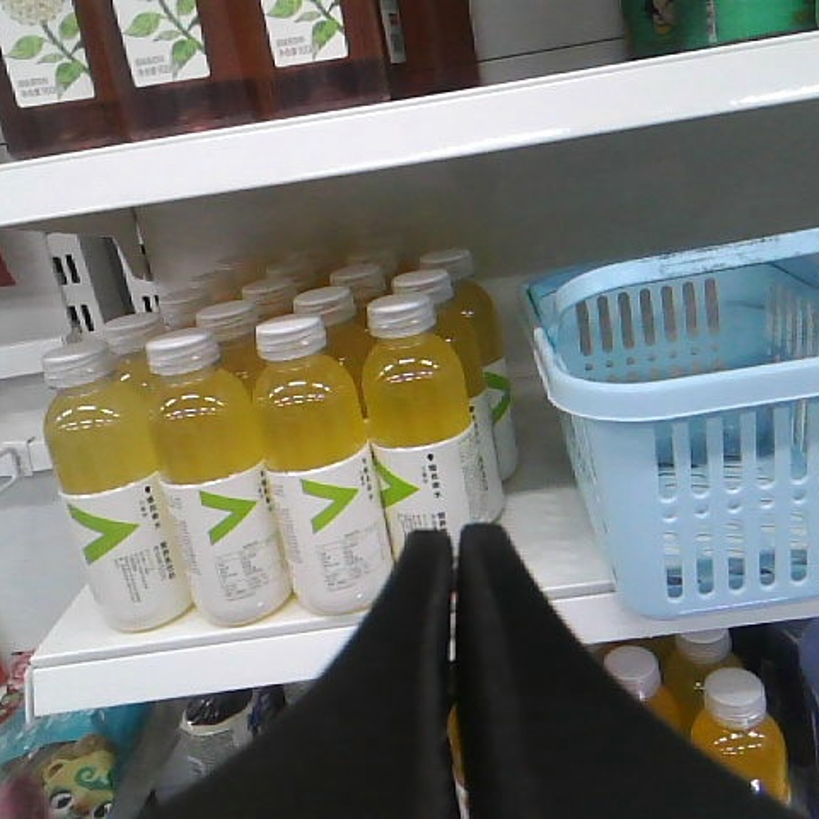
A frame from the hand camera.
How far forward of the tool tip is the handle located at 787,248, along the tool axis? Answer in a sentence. In the gripper's forward direction, the gap from the tips to the handle located at 787,248 measures 29.2 cm.
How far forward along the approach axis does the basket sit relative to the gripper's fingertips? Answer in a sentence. The forward distance from the fingertips along the approach axis to the basket is 25.9 cm.
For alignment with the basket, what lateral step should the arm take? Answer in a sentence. The horizontal offset in the image from the tool tip to the basket is 13.3 cm to the right.
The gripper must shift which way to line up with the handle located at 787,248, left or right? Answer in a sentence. The handle located at 787,248 lies to the gripper's right.
